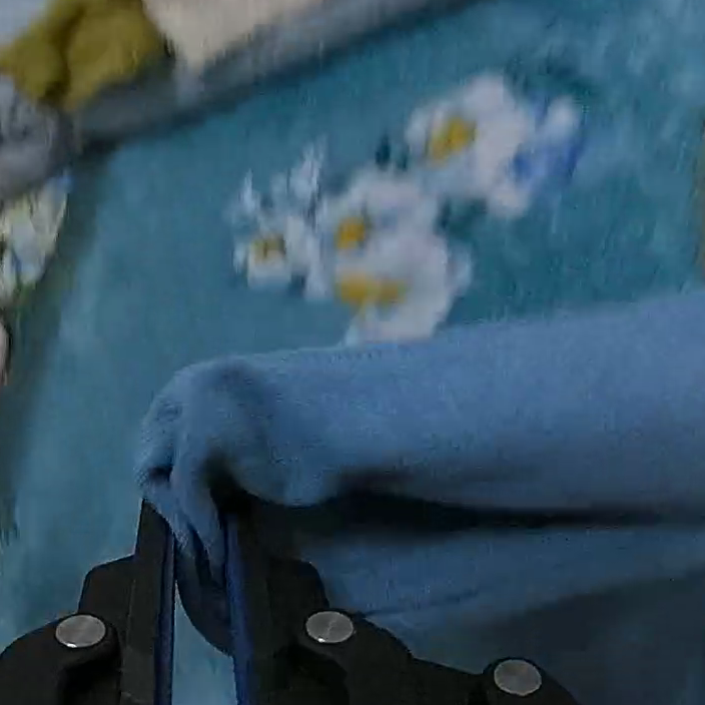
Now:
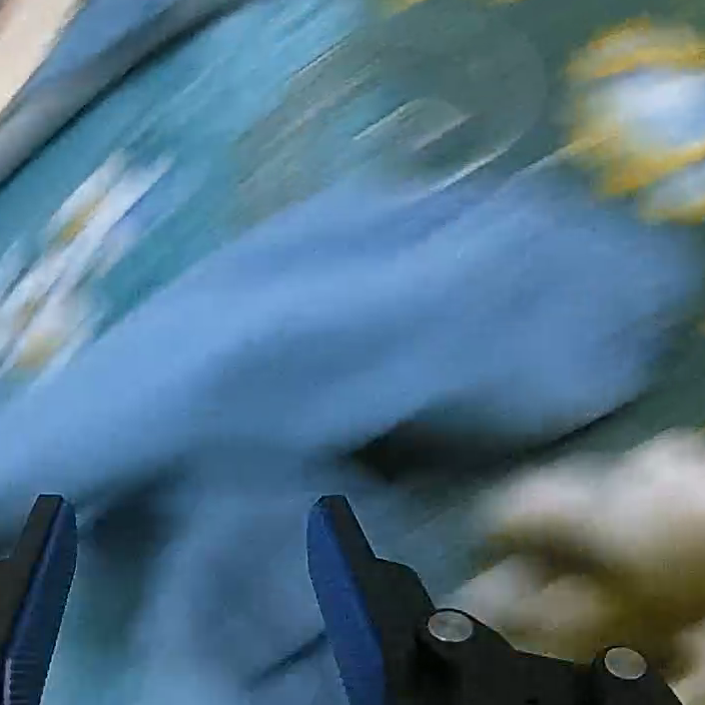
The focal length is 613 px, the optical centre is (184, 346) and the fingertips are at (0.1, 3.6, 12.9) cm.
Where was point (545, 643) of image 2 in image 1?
out of view
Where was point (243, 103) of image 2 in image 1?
[694, 73]
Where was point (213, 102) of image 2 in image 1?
[654, 57]
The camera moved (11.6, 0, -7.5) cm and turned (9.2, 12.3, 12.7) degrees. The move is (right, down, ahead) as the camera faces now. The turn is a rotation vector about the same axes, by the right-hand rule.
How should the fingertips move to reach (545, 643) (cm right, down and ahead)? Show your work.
Match in image 1: out of view, so can't triangulate
Depth: about 14.2 cm
Right of the camera: about 10.6 cm
Down from the camera: about 8.7 cm
From the fingertips = (right, down, depth) - fingertips = (10.6, 8.7, 14.2) - (0.1, 3.6, 12.9) = (10.5, 5.1, 1.3) cm
Between the fingers? no
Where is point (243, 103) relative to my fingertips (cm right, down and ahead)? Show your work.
Match in image 1: (694, 73)
Lens distortion: too large to triangulate
Depth: about 28.6 cm
Right of the camera: about 2.9 cm
Down from the camera: about -12.1 cm
From the fingertips = (right, down, depth) - fingertips = (2.9, -12.1, 28.6) - (0.1, 3.6, 12.9) = (2.8, -15.7, 15.7) cm
Between the fingers? no
